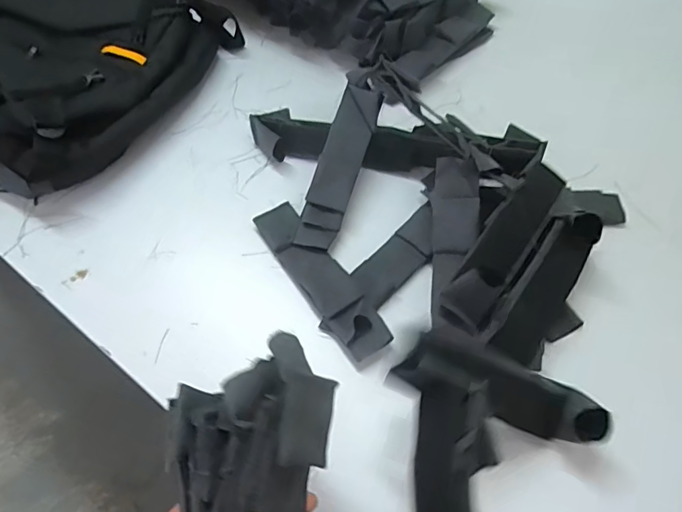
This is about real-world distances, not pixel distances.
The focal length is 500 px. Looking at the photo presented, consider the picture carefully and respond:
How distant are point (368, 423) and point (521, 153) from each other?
13.39 inches

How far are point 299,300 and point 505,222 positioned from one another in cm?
22.3

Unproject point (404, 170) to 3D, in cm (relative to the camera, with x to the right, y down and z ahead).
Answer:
(7.6, -10.3, 59.7)

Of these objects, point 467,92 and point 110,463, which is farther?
point 110,463

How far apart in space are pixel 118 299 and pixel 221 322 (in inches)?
4.46

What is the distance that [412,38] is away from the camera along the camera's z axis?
701 mm

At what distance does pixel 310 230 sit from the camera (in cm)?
53.3

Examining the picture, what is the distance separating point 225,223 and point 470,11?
49.5 cm

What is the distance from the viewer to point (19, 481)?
119.1 centimetres

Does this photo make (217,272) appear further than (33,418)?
No

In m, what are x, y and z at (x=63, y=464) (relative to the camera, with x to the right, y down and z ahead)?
(-0.681, 0.512, 1.216)

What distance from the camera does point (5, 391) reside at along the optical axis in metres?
1.322

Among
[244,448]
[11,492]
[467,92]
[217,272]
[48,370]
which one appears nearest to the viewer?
[244,448]

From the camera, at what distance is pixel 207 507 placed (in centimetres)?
28.8

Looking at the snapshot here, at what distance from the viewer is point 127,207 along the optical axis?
578mm

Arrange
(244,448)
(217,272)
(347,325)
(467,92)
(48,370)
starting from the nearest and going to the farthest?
(244,448), (347,325), (217,272), (467,92), (48,370)

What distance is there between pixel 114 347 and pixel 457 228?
0.360m

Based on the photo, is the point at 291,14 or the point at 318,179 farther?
the point at 291,14

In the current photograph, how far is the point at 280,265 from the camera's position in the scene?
0.526 m

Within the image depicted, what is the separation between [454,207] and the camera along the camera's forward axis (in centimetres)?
50.7

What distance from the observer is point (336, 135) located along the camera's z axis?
556 mm

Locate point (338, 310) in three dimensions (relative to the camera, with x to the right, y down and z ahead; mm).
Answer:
(-3, 52, 479)

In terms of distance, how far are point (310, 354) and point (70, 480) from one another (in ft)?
3.473
